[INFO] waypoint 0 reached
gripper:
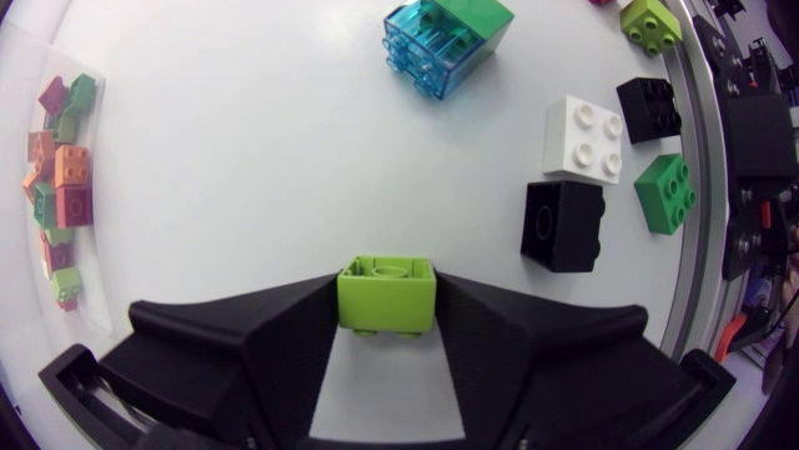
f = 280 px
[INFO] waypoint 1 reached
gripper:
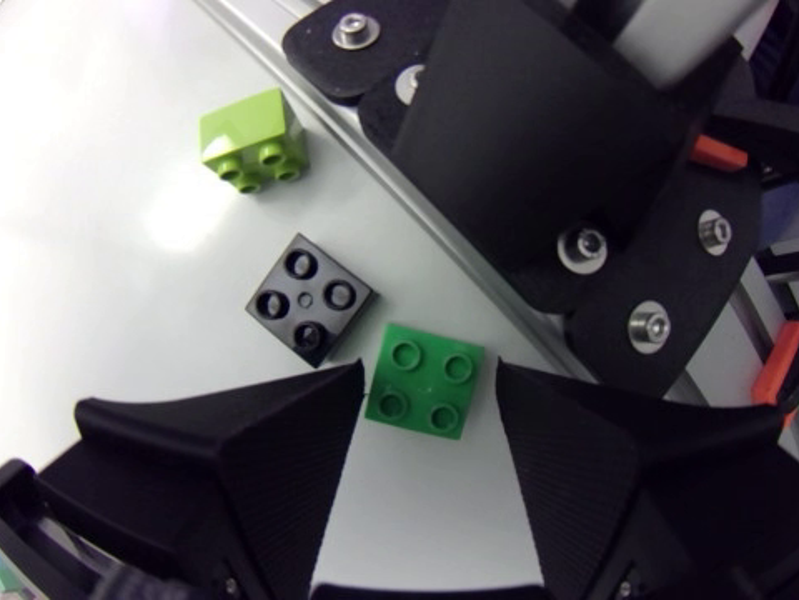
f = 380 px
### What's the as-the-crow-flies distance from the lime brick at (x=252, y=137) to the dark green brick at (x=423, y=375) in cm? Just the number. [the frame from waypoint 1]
9.3

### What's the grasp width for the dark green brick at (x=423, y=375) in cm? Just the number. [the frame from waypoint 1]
3.1

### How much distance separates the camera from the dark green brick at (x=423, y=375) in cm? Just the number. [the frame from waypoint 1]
11.3

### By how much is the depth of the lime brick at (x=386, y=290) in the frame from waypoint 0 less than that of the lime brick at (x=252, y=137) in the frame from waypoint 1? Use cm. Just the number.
2.0

